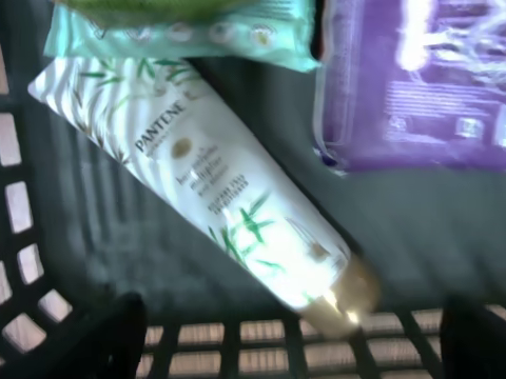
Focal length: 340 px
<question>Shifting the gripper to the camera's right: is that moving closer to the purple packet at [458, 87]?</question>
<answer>yes</answer>
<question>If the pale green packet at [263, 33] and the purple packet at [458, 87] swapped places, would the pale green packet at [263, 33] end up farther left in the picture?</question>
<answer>no</answer>
